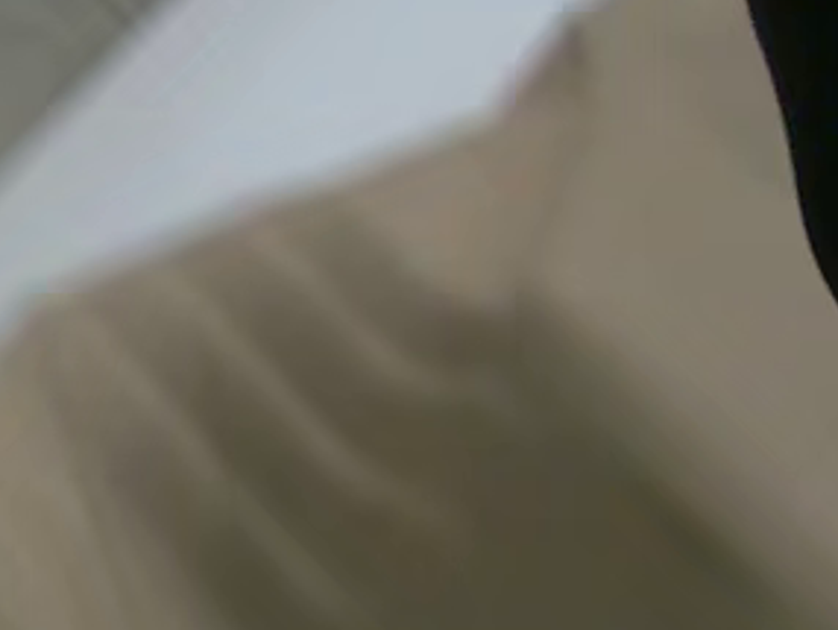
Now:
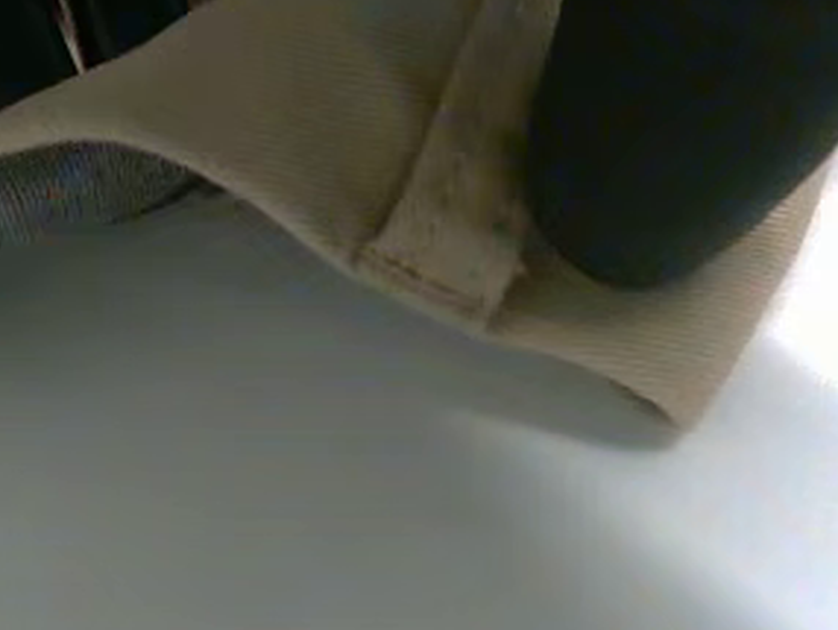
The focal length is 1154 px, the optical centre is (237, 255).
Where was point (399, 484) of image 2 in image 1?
out of view
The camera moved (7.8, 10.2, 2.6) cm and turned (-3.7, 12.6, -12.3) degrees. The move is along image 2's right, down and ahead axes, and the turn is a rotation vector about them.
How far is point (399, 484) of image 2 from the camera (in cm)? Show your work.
Match in image 1: out of view, so can't triangulate
Depth by eye ≈ 14.1 cm
